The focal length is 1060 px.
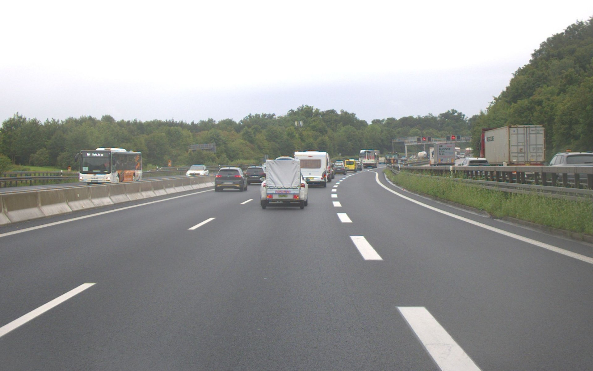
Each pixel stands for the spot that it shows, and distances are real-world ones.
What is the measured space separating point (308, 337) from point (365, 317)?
1.35m

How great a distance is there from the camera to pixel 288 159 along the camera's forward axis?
37.4m

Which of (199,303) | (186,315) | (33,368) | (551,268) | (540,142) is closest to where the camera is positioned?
(33,368)

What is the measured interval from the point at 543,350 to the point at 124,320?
162 inches

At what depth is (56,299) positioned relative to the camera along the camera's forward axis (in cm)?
1216

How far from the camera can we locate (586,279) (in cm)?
1450

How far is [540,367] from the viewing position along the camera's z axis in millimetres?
8190

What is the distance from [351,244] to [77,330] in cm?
1129

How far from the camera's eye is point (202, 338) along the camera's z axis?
9.40m

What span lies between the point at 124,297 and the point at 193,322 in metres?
2.26

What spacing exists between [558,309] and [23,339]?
227 inches

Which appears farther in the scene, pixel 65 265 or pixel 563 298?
pixel 65 265

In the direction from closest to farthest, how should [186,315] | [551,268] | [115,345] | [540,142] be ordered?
[115,345], [186,315], [551,268], [540,142]

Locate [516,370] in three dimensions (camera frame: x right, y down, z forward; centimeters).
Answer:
(167, 141, 797)

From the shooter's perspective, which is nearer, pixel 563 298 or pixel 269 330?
pixel 269 330

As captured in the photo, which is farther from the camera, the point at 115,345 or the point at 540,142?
the point at 540,142

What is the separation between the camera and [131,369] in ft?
26.1

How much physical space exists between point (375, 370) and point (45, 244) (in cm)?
1382

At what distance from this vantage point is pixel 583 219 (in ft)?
78.1

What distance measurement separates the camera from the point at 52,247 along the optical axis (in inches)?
789

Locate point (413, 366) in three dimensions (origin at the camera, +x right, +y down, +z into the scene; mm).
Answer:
(917, 1410, 8140)

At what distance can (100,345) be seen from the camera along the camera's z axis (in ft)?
30.0

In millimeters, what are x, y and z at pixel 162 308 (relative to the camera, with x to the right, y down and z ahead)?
(-1440, 1367, 11531)
